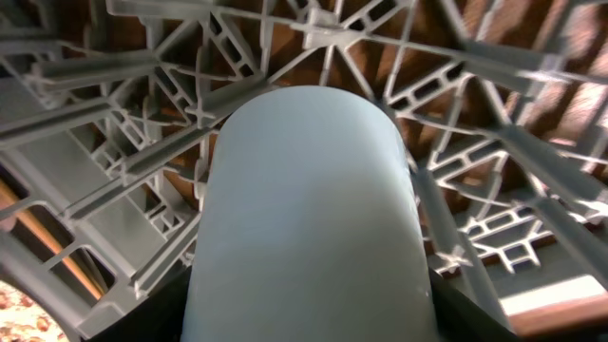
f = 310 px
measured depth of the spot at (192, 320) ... 6.8 cm.
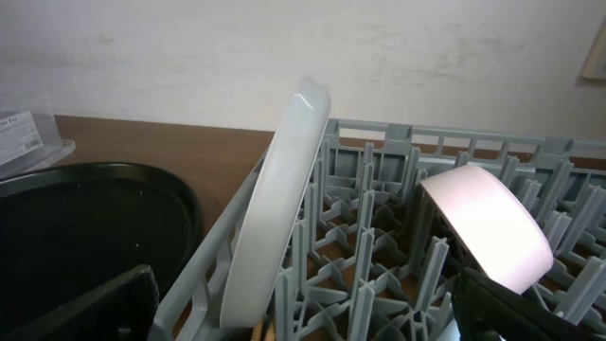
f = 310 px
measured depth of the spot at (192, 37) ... 59.5 cm.
